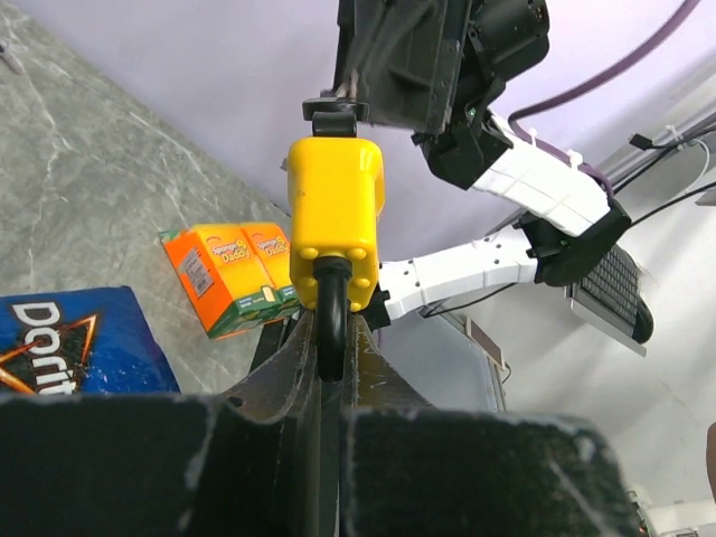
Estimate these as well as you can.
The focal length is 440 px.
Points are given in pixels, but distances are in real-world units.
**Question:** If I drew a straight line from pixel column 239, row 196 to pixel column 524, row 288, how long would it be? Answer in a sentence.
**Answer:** The real-world distance between pixel column 239, row 196 and pixel column 524, row 288 is approximately 69.9 centimeters.

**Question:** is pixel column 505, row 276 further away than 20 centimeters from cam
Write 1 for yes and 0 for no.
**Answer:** 1

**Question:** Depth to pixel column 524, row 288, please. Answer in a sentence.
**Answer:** The range from the camera to pixel column 524, row 288 is 105.1 centimeters.

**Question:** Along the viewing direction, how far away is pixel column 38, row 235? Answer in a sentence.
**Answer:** The distance between the camera and pixel column 38, row 235 comes out to 44.5 centimeters.

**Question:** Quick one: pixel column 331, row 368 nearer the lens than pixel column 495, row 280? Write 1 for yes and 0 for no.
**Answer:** 1

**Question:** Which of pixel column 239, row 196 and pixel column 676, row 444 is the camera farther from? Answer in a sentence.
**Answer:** Of pixel column 239, row 196 and pixel column 676, row 444, the more distant from the viewpoint is pixel column 676, row 444.

